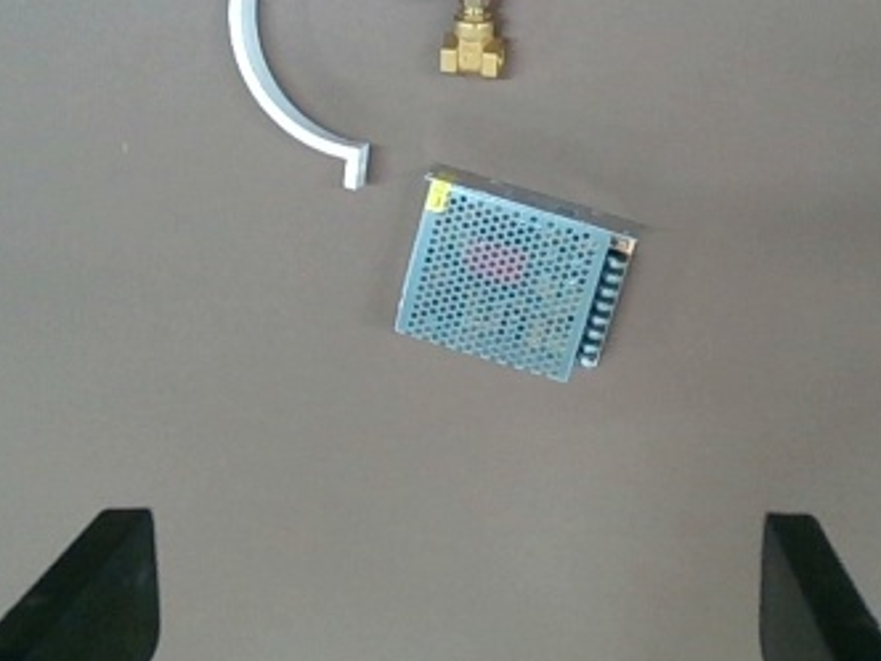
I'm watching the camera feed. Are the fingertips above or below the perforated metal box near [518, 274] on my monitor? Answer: Below.
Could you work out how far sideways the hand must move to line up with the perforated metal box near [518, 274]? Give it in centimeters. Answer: 0.7 to the right
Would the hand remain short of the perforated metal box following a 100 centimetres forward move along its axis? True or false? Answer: False.
